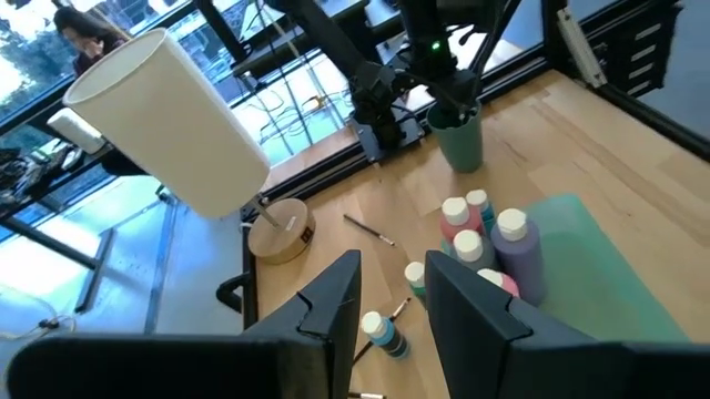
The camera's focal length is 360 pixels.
Compared with the fingertips, the white lamp at <144, 95> sits off to the side by 26.7 cm to the left.
The distance from the camera to the white lamp at <144, 95> comes out to 42.6 cm.
To line the gripper up with the white lamp at <144, 95> in its own frame, it must move 3.1 cm up.
